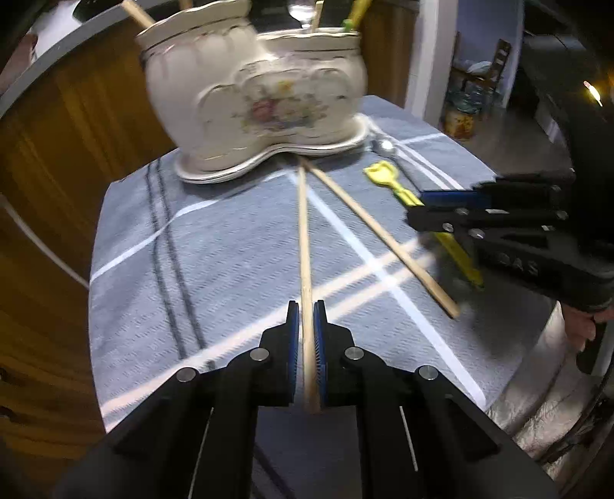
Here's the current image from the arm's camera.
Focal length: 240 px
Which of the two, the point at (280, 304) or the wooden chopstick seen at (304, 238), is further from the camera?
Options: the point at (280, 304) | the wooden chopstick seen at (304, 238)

the wooden chopstick seen at (304, 238)

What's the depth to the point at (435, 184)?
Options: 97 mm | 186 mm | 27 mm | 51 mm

186 mm

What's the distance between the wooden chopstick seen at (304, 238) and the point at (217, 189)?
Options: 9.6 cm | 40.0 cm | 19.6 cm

9.6 cm

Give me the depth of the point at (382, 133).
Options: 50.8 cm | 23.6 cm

23.6 cm

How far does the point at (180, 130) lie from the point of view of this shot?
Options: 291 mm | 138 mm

138 mm

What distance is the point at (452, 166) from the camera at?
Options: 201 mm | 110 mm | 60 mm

201 mm

